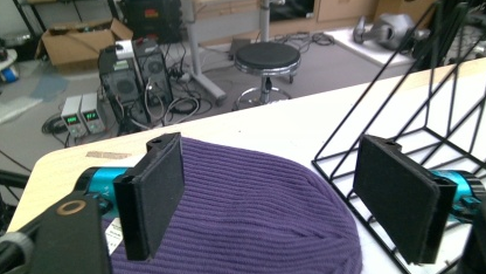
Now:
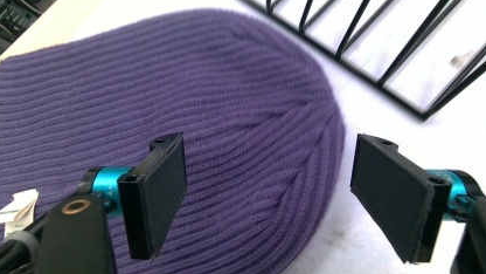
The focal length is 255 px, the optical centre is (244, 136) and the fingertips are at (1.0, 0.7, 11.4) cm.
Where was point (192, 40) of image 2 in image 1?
[281, 173]
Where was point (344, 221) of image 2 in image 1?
out of view
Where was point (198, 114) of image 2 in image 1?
[270, 212]
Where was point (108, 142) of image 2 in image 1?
[204, 203]
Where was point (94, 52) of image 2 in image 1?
[220, 153]
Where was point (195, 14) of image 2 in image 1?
[288, 162]
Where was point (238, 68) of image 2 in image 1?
[304, 200]
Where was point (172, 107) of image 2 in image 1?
[256, 201]
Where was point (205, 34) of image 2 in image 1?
[290, 174]
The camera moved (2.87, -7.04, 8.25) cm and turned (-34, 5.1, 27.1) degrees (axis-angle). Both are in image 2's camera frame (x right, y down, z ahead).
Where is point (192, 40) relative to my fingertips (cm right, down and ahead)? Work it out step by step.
In image 1: (281, 173)
Lens distortion: small
Without the rotation = (281, 173) rotated by (34, -5.1, -27.1) degrees = (236, 1)
Disparity in x = 236 - 192 = 44 px
Pixels from centre = 236 - 244 = -8 px
Depth = (focal length × move right - pixels from centre × move ahead) / disparity = (255 × 2.87 - (-8) × 8.25) / 44 = (731.85 - (-66)) / 44 = 797.85 / 44 = 18.1 cm
Right of the camera = (x - centre x) × depth / focal length = (192 - 244) × 18.1 / 255 = -3.7 cm
Down from the camera = (y - centre y) × depth / focal length = (40 - 136) × 18.1 / 255 = -6.8 cm
Offset = (right, down, depth) - fingertips = (-3.7, -6.8, 18.1) - (1.0, 0.7, 11.4) = (-4.7, -7.5, 6.7) cm
Would the fingertips close on that exact spot? no
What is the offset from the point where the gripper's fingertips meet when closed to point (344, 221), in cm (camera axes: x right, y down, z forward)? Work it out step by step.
In image 1: out of view, so can't triangulate
Depth by eye ≈ 15.0 cm
Right of the camera = (x - centre x) × depth / focal length = (344 - 244) × 15.0 / 255 = 5.9 cm
Down from the camera = (y - centre y) × depth / focal length = (221 - 136) × 15.0 / 255 = 5.0 cm
Offset = (right, down, depth) - fingertips = (5.9, 5.0, 15.0) - (1.0, 0.7, 11.4) = (4.9, 4.3, 3.6) cm
Would the fingertips close on that exact spot? no
